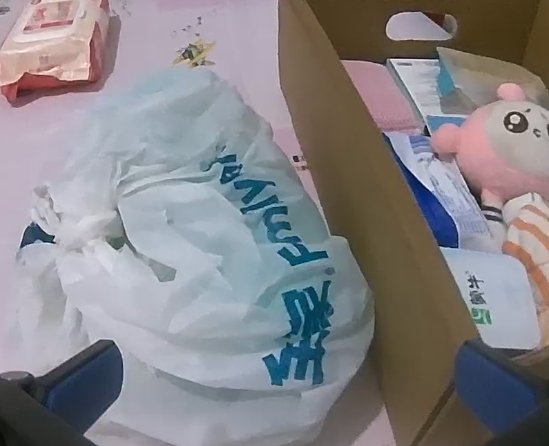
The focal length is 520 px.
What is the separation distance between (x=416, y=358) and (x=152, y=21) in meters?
0.551

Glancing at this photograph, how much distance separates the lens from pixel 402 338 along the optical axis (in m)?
0.229

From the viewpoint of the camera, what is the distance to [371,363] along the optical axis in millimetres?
289

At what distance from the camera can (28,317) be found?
9.34 inches

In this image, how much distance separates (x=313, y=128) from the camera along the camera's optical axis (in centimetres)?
36.2

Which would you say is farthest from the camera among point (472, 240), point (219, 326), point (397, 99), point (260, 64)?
point (260, 64)

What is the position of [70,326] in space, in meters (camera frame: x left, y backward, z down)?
(0.097, -0.229, 0.049)

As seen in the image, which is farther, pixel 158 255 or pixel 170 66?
pixel 170 66

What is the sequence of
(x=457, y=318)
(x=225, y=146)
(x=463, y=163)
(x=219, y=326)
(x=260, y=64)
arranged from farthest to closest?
(x=260, y=64), (x=463, y=163), (x=225, y=146), (x=219, y=326), (x=457, y=318)

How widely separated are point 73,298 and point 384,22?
0.386 meters

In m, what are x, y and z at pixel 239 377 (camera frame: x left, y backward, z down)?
(0.014, -0.202, 0.063)

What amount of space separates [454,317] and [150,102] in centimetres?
19.0

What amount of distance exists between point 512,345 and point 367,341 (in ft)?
0.239

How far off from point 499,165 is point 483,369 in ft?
0.817

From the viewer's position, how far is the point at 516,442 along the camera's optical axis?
6.9 centimetres

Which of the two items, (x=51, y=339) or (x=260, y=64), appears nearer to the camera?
(x=51, y=339)

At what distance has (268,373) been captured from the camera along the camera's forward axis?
204 mm

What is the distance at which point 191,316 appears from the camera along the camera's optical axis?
20.1cm

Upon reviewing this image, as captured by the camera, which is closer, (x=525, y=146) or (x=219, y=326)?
(x=219, y=326)

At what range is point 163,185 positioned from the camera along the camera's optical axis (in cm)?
24.4

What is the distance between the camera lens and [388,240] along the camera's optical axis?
9.11 inches

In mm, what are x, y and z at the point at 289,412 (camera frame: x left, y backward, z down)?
(-6, -206, 79)

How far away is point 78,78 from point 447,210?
372mm
